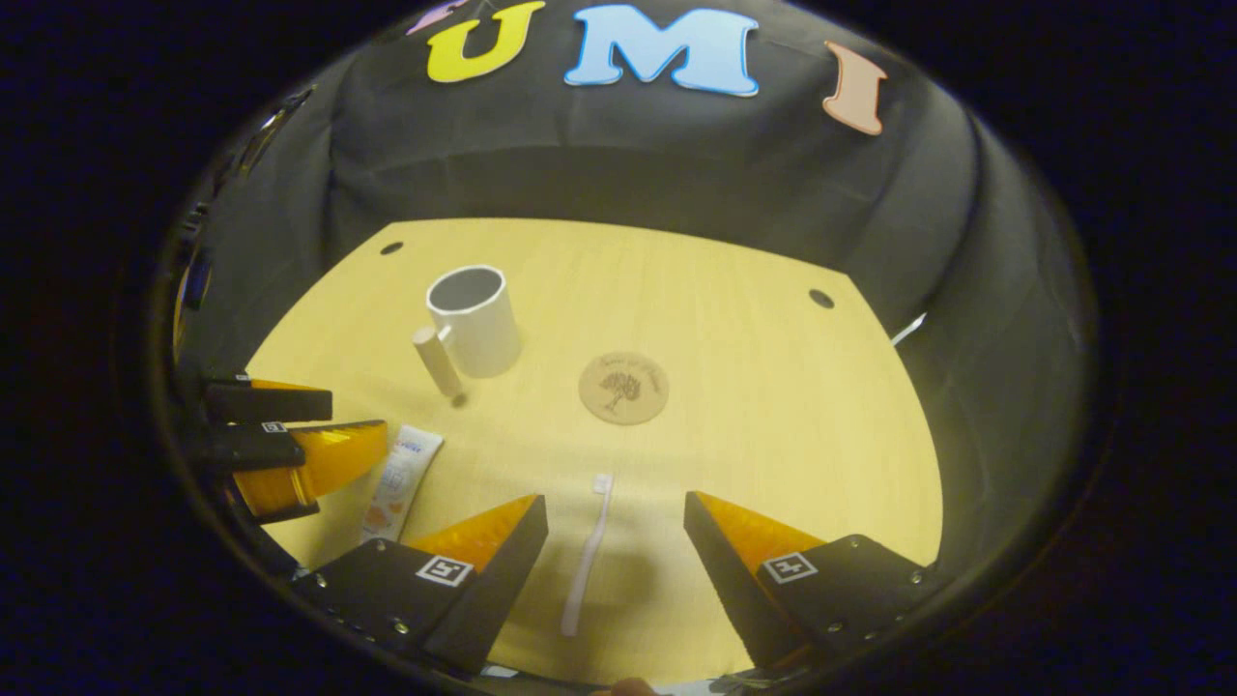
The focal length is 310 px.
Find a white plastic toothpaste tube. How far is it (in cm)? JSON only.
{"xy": [414, 448], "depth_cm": 22.7}
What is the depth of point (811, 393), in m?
0.329
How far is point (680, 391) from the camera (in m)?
0.322
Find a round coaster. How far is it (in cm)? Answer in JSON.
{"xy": [624, 385], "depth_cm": 31.5}
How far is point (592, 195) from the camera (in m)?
0.571
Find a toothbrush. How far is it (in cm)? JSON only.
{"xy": [603, 484], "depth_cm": 24.0}
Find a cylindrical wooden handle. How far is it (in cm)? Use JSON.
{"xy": [427, 341], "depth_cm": 19.8}
